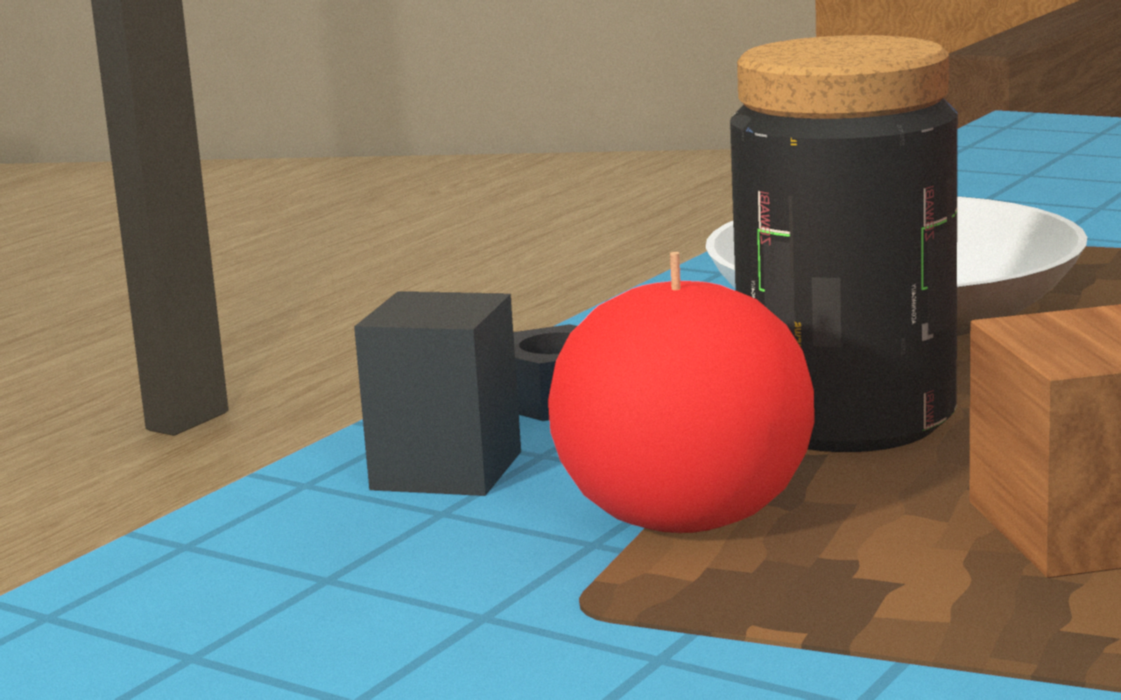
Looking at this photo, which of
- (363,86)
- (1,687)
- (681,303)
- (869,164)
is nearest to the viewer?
(1,687)

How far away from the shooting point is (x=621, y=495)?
529mm

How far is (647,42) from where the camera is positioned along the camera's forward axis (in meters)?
4.133

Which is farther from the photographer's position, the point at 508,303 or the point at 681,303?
the point at 508,303

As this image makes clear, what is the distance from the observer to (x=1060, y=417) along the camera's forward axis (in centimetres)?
49.6

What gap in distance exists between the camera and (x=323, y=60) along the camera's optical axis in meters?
4.269

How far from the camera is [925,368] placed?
59.7 centimetres

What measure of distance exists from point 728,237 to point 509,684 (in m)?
0.316

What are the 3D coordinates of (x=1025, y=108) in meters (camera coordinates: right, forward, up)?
(0.508, 2.150, 0.264)

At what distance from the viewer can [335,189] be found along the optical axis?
401.4cm

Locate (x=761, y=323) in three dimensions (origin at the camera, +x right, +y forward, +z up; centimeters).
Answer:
(5.4, 53.2, 0.7)

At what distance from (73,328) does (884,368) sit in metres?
2.693

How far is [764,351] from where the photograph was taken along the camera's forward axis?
525 millimetres

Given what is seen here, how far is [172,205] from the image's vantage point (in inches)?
100.51

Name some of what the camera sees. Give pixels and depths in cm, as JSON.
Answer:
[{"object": "block", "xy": [439, 392], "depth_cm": 58.5}]

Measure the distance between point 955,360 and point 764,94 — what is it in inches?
4.16

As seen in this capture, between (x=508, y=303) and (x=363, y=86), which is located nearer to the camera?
(x=508, y=303)
